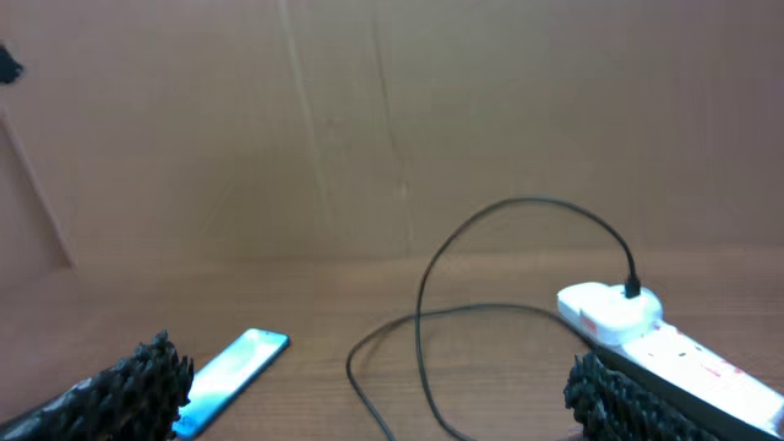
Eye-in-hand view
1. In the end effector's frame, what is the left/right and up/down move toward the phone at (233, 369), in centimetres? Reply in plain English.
The in-plane displacement from the gripper axis to the phone at (233, 369) amounts to 18.5 centimetres left and 28.4 centimetres down.
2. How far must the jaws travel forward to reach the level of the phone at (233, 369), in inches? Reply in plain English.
To be level with the phone at (233, 369), the gripper must still advance 10.9 inches.
